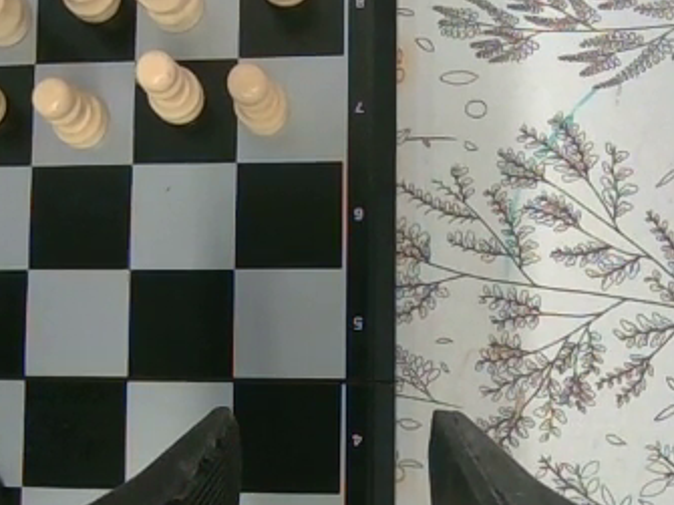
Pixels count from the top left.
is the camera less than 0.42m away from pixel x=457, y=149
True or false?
true
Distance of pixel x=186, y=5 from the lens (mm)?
259
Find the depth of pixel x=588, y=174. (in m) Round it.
0.27
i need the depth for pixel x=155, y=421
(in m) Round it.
0.25
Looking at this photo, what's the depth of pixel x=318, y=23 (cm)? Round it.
26
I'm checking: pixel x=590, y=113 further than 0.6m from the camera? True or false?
false
